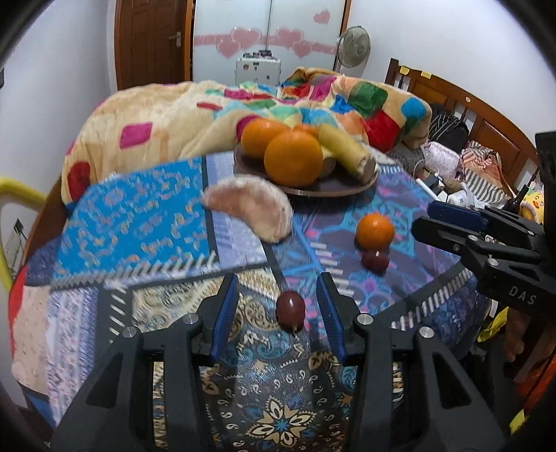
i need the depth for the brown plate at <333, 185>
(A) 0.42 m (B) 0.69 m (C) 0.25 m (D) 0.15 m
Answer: (C)
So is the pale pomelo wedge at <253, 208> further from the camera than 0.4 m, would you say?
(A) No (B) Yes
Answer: (A)
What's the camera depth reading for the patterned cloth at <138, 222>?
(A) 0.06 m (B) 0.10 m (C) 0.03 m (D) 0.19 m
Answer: (D)
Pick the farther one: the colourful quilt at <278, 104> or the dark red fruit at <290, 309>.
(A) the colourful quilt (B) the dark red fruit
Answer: (A)
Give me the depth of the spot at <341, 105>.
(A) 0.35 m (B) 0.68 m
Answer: (B)
